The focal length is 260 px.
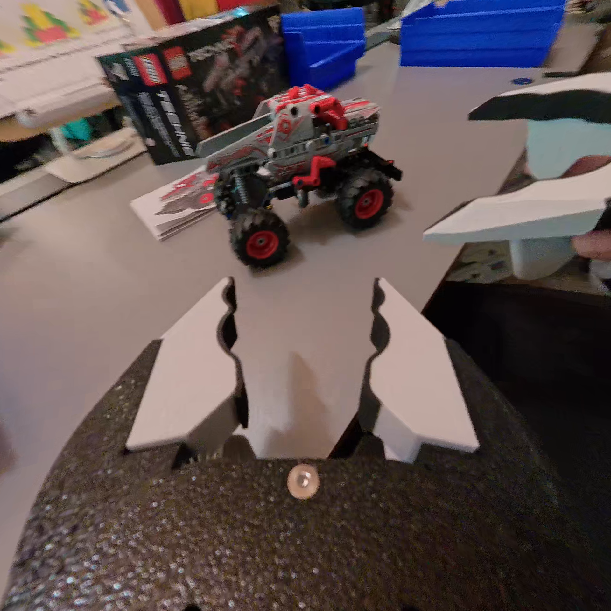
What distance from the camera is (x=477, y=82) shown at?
0.482 meters

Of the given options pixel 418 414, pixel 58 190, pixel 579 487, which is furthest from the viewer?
pixel 58 190

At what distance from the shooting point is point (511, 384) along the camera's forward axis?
249mm

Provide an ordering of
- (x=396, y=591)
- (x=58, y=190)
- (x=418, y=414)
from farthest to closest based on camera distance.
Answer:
1. (x=58, y=190)
2. (x=418, y=414)
3. (x=396, y=591)

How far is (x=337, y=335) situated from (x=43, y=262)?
379 millimetres

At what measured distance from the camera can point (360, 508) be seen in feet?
0.153

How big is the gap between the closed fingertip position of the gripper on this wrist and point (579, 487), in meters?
0.242

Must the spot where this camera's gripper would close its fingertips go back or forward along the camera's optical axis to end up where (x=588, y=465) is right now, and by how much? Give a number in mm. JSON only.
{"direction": "forward", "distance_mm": 35}

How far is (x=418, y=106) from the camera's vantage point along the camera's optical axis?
45.3 cm

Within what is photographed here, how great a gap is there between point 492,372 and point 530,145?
0.204 meters

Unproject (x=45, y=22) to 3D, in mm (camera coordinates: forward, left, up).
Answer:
(351, 357, 388)

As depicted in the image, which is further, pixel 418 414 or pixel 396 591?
pixel 418 414

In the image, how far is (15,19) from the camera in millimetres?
336

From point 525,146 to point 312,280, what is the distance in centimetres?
34.3

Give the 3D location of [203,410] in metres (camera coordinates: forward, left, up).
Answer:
(0.067, 0.027, -0.027)

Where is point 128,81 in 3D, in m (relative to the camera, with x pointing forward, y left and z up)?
(0.361, 0.250, 0.315)

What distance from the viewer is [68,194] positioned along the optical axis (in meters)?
0.426

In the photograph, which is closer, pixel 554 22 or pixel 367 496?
pixel 367 496

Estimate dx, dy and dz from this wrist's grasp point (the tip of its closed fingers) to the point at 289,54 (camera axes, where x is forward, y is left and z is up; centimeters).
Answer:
(35.9, 3.3, 48.6)

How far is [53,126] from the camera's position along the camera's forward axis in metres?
0.370

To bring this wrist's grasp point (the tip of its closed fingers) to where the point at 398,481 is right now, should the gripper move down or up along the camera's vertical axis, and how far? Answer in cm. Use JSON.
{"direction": "down", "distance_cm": 4.9}

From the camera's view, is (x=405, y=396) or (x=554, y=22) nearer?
(x=405, y=396)

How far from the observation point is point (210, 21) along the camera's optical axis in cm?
39.5

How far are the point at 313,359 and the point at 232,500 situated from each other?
14.9 cm

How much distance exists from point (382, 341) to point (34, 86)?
0.568m

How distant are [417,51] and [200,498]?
856mm

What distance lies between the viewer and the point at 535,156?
18.7 centimetres
